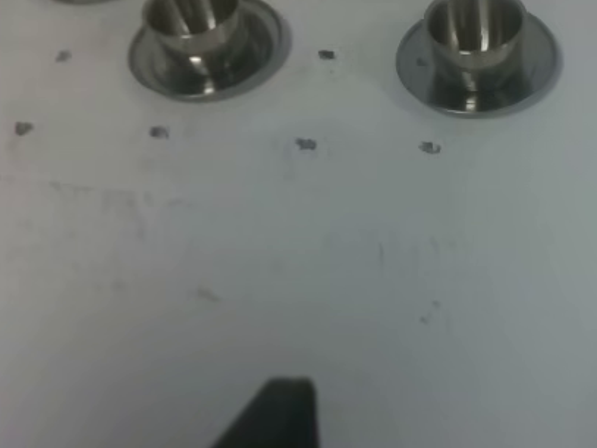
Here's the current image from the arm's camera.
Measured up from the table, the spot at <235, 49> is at 1.8cm.
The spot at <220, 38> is 3.1cm above the table.
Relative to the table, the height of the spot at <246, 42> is 1.5cm.
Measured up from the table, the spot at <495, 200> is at 0.0cm.
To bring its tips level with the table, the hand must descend 24.7cm.
